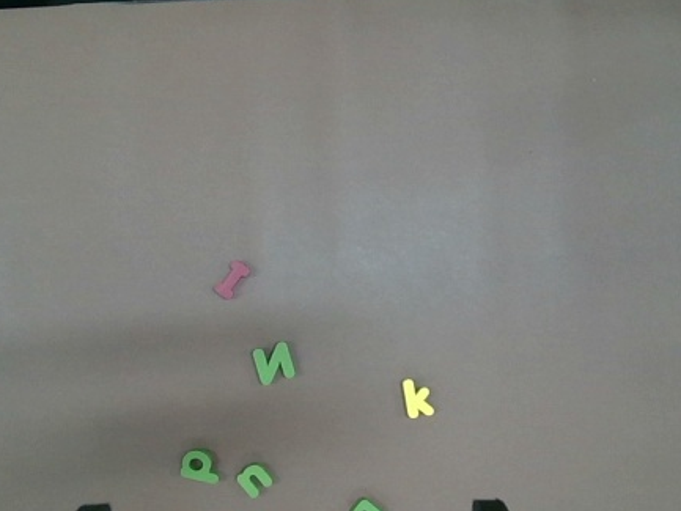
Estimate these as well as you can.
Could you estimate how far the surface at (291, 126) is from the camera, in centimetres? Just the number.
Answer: 52.6
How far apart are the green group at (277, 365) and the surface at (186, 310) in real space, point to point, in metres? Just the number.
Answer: 0.090
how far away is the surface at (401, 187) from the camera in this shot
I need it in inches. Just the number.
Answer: 20.8
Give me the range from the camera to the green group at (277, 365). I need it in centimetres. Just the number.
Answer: 50.9
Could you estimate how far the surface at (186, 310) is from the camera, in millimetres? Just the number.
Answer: 510
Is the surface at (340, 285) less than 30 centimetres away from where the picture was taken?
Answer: No
